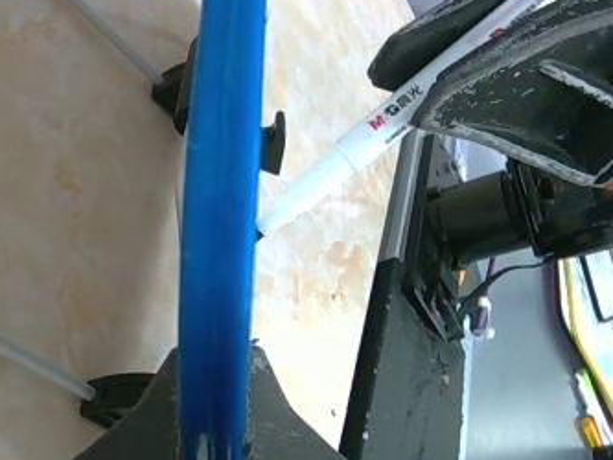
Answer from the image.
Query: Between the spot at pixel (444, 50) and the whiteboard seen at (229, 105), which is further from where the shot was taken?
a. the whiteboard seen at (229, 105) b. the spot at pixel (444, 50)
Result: b.
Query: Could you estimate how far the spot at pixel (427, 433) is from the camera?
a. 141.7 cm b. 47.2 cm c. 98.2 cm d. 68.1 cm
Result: b.
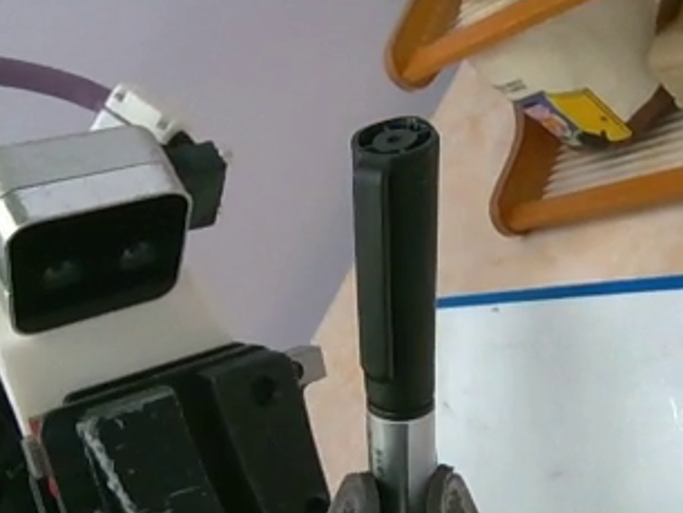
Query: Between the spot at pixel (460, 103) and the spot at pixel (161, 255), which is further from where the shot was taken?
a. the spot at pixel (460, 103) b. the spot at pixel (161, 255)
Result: a.
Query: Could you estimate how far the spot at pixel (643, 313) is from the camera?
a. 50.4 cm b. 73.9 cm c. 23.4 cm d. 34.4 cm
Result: d.
